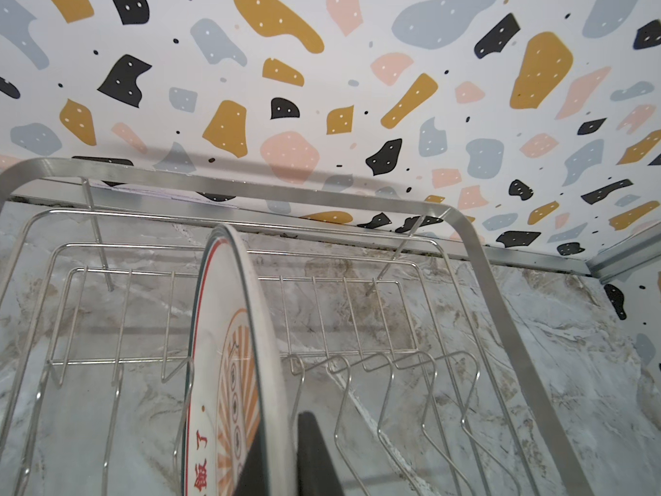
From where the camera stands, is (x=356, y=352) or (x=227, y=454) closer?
(x=227, y=454)

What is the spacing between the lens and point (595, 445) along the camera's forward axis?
1.164ft

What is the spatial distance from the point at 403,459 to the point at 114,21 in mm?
364

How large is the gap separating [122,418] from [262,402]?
202mm

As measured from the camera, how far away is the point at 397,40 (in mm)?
237

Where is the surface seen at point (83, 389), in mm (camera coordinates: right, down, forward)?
(-171, 92, 204)

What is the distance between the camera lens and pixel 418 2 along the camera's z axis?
0.220 metres

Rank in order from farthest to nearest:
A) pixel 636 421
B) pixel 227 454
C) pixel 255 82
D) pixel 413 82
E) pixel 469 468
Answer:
1. pixel 636 421
2. pixel 469 468
3. pixel 413 82
4. pixel 255 82
5. pixel 227 454

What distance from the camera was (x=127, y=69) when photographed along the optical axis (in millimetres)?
219

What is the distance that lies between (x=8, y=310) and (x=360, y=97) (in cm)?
30.7

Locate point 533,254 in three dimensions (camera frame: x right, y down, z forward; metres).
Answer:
(0.280, 0.008, 0.499)

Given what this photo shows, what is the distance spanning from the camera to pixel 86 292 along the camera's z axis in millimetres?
232

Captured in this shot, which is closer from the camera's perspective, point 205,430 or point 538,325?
point 205,430

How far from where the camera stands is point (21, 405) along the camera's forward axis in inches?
7.37

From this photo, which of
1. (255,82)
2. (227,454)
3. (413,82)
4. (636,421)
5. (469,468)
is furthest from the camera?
(636,421)

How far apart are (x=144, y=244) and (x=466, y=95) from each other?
0.978 feet

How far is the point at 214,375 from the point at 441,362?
0.243 metres

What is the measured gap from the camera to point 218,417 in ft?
0.494

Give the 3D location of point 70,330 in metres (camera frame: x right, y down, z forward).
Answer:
(-0.191, 0.057, 0.215)

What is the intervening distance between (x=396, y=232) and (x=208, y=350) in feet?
1.008

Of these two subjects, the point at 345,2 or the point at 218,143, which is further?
the point at 218,143

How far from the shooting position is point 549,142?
1.111 ft

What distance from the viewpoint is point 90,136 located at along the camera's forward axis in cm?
25.6
